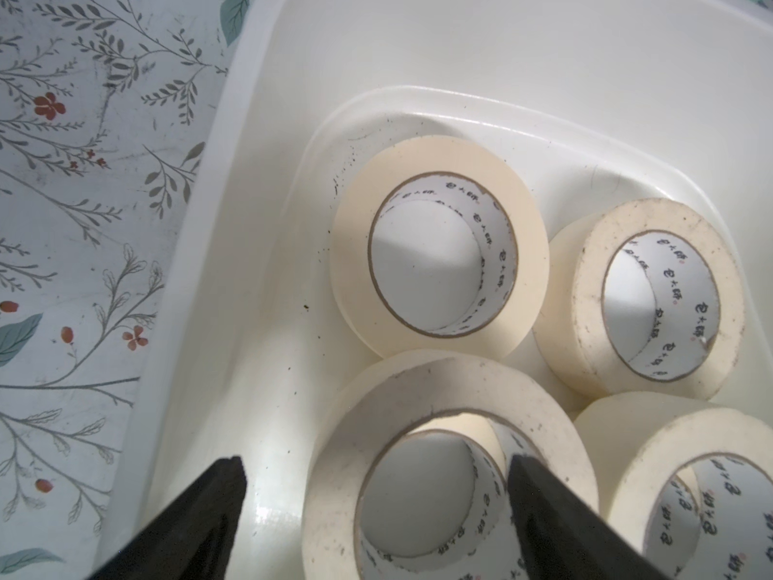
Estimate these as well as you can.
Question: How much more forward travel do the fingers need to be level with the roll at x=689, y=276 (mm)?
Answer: 123 mm.

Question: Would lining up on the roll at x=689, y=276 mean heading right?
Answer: Yes.

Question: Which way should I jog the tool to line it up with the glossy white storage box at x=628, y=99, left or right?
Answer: Right.

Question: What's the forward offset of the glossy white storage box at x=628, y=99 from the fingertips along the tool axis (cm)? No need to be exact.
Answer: 15 cm.

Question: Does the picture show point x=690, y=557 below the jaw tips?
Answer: Yes.

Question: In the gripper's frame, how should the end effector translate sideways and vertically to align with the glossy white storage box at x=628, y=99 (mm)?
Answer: Right 147 mm / up 95 mm.

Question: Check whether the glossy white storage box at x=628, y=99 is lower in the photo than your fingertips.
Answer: No.

